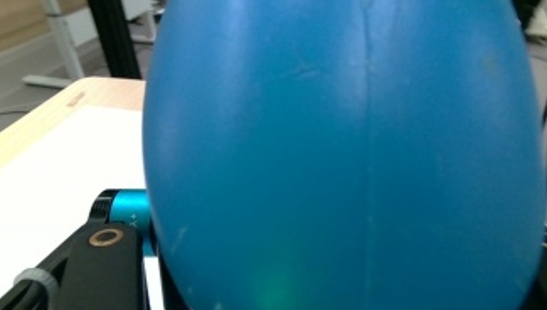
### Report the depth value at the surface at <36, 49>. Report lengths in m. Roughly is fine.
2.32 meters

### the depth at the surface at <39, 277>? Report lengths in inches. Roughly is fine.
3 inches

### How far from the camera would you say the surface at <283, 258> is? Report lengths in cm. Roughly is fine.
5 centimeters

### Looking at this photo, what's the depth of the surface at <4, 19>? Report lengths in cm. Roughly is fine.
217 centimeters

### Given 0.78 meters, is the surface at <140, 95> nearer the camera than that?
Yes

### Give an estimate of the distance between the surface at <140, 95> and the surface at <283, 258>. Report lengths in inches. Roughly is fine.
20 inches

